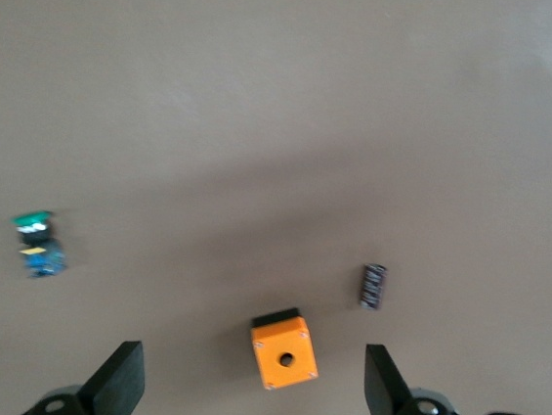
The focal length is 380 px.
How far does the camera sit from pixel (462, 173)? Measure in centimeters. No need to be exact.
54

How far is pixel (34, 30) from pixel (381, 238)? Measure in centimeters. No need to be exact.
51

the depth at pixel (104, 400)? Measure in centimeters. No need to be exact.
12

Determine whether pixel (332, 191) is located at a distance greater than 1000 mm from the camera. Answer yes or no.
No

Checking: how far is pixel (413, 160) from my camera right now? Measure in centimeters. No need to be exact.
53

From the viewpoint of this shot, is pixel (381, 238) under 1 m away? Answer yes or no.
Yes

